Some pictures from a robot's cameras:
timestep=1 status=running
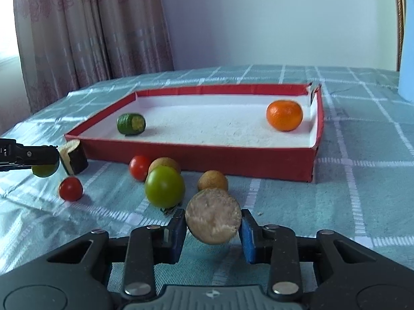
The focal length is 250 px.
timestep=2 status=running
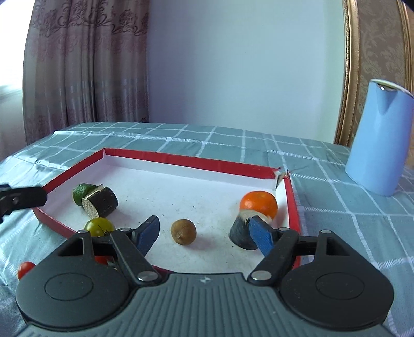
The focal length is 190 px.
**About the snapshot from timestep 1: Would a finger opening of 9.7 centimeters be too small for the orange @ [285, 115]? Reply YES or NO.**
NO.

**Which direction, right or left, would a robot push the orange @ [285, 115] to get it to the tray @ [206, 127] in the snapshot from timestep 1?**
left

